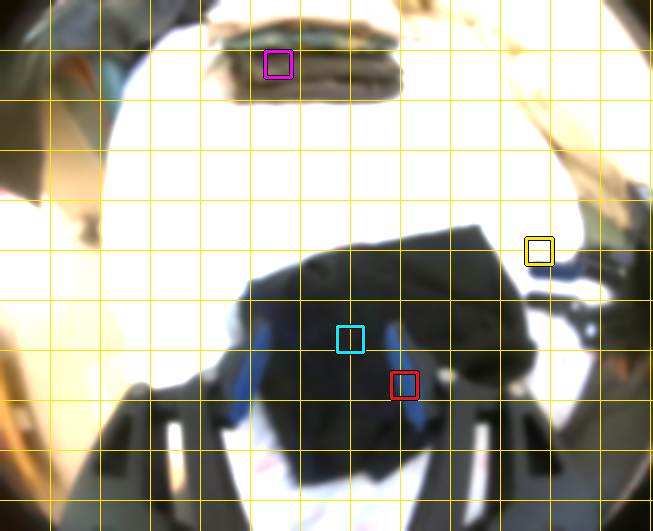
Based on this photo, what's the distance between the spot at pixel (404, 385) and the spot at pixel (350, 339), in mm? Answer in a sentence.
I get 90 millimetres.
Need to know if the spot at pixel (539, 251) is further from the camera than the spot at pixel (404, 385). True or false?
True.
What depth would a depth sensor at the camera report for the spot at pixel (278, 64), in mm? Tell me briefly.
265 millimetres.
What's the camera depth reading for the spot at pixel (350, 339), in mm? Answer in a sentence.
I'd say 169 millimetres.
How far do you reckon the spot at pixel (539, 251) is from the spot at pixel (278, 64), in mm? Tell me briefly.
478 millimetres
